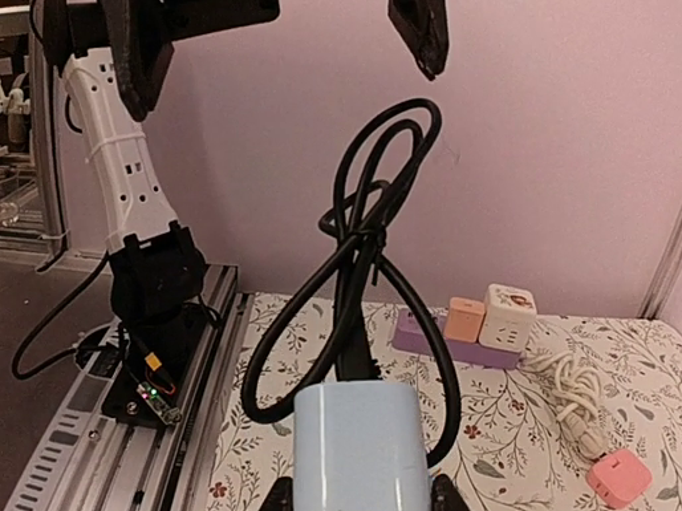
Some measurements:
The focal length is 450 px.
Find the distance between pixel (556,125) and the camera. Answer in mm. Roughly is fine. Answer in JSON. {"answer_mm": 565}
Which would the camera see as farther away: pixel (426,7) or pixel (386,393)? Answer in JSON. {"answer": "pixel (426,7)"}
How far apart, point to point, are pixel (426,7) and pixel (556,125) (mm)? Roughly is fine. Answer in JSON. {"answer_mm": 529}
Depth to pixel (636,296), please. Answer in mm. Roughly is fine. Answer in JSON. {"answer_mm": 697}
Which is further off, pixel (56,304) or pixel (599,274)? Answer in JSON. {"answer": "pixel (599,274)"}
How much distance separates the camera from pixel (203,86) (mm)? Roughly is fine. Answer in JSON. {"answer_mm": 542}
